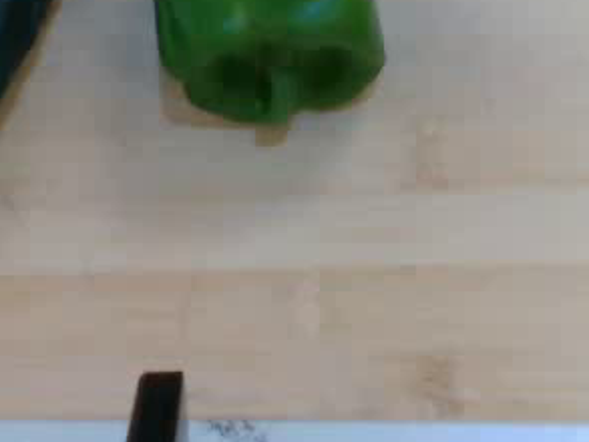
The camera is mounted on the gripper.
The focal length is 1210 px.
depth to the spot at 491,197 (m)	0.391
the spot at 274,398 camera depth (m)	0.391
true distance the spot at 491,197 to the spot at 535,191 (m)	0.014
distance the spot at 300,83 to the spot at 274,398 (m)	0.101
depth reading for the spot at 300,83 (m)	0.379
